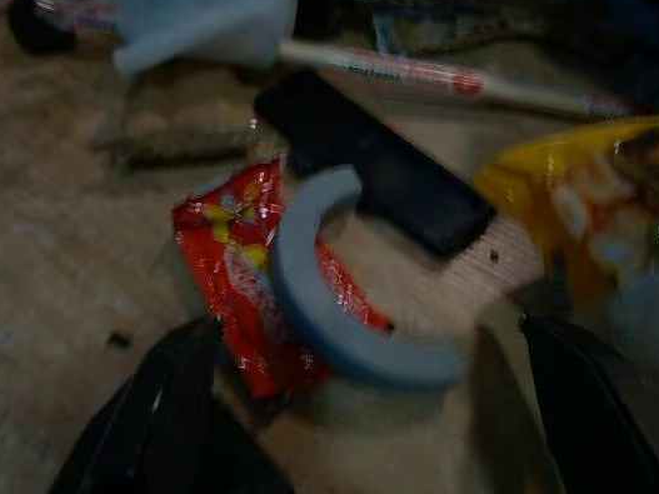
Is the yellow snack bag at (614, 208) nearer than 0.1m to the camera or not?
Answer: nope
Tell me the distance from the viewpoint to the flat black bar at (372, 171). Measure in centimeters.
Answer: That's 18.5cm.
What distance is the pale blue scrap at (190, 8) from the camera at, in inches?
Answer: The depth is 7.4in.
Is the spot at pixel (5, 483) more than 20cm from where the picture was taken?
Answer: nope
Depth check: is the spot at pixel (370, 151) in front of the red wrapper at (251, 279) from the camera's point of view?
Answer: nope
